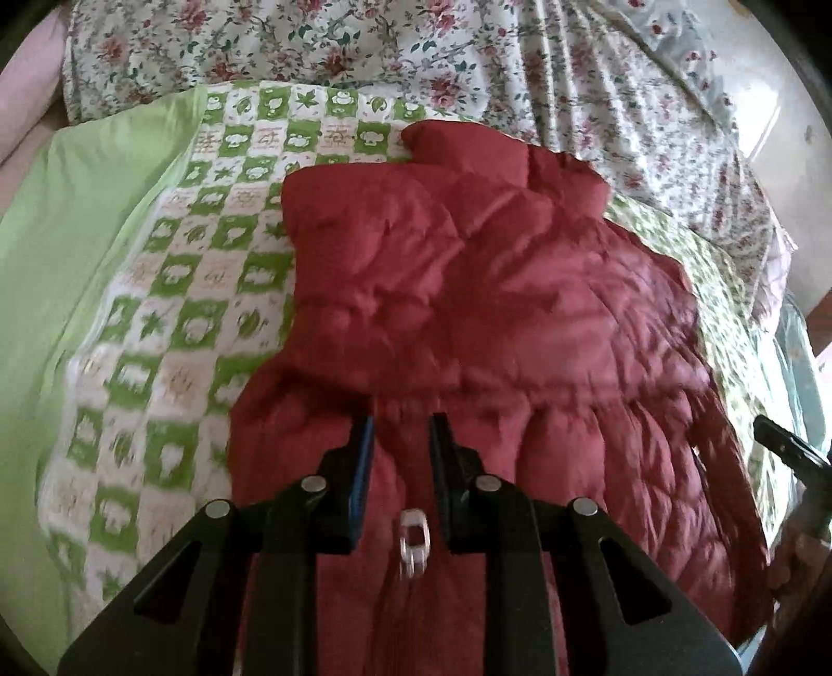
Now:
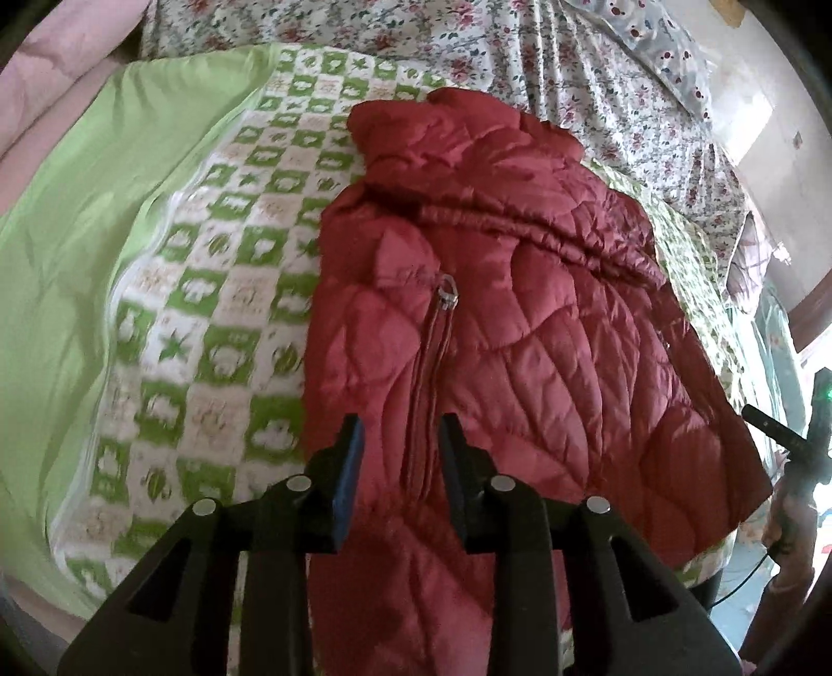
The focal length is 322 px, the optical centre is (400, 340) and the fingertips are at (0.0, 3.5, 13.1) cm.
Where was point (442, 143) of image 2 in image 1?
[410, 261]
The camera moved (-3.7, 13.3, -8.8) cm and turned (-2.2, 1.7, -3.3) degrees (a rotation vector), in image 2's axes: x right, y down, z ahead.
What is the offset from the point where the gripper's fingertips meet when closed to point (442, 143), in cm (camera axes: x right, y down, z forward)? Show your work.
Same point in image 1: (410, 261)
Lens distortion: too large to triangulate
Estimated depth ≈ 25.5 cm
Right of the camera ≈ 3.9 cm
Down from the camera ≈ -18.1 cm
From the fingertips = (right, down, depth) − fingertips = (3.9, -18.1, 25.5) − (0.0, 3.5, 13.1) = (3.9, -21.6, 12.4) cm
Between the fingers? no
